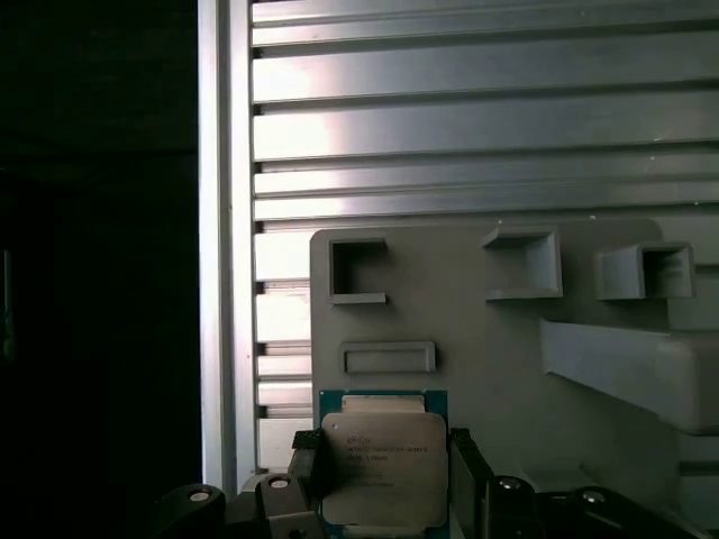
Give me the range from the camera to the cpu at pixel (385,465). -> ~14.9 centimetres
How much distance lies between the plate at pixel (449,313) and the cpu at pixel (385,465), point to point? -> ~14.1 centimetres
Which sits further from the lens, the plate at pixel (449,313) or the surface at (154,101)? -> The surface at (154,101)
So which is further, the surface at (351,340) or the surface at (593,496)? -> The surface at (351,340)
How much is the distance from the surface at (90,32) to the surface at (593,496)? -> ~155.5 centimetres
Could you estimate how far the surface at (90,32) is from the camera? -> ~122.5 centimetres
